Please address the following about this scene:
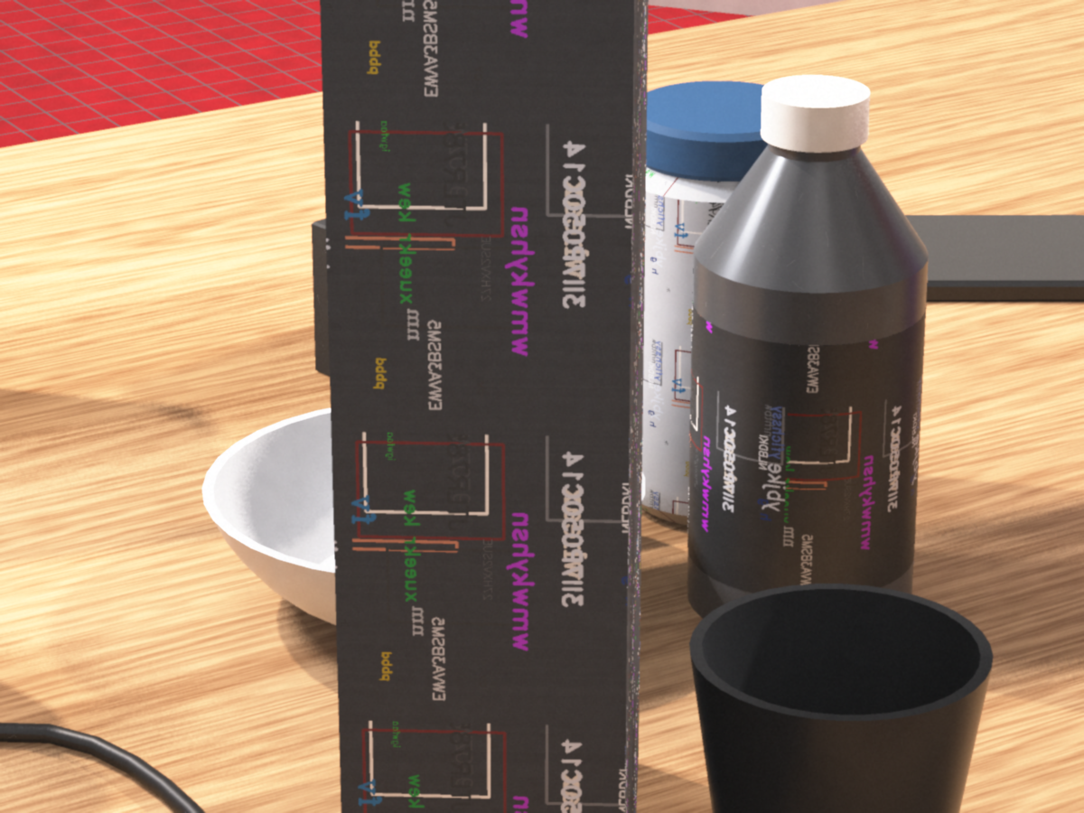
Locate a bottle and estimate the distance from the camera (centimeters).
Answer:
(806,362), 93.0 centimeters

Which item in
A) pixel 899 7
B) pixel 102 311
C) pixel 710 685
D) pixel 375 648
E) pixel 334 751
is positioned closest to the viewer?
pixel 375 648

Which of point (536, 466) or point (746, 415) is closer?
point (536, 466)

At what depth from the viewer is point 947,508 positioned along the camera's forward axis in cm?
105.3

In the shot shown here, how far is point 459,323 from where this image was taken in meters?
0.65

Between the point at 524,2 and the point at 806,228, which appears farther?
the point at 806,228

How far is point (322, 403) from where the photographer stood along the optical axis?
1.13m

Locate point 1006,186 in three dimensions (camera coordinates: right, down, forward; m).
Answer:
(0.186, -0.088, 1.338)

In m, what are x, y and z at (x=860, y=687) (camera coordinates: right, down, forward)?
(0.079, 0.070, 0.831)

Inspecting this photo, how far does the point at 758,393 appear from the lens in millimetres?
938

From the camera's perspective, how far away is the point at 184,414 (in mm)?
1122

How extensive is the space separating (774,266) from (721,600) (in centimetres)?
10.6

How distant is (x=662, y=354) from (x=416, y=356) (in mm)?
373

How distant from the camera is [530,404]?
0.65m

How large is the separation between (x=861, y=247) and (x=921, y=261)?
24mm

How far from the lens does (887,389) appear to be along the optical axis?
94.1cm

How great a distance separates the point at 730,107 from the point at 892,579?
0.15 m

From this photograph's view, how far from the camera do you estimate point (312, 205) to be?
1317 mm
